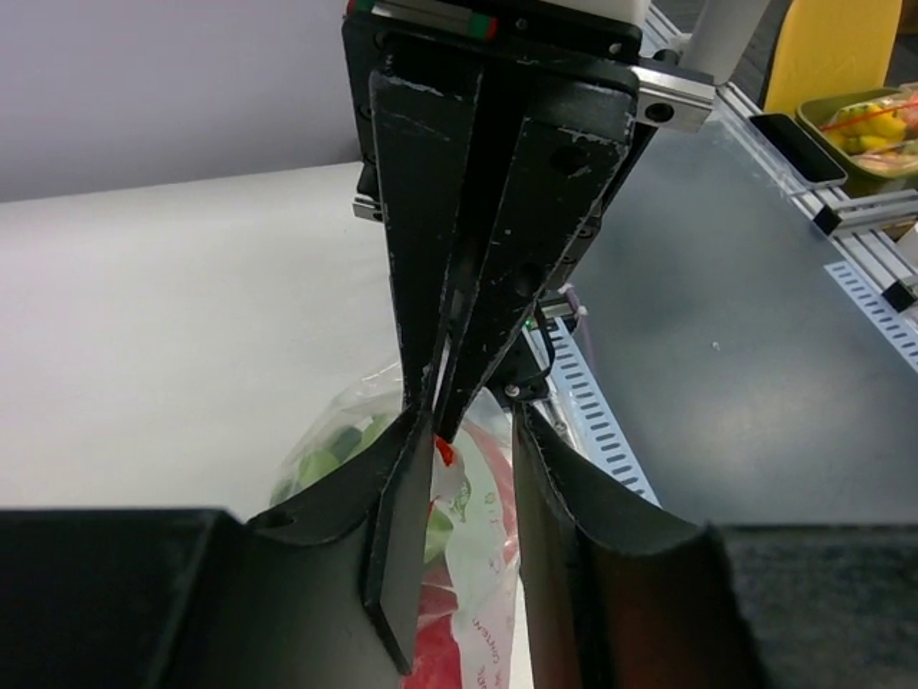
Am I, at my fingertips, closer than 6cm to the bag at x=464, y=645?

no

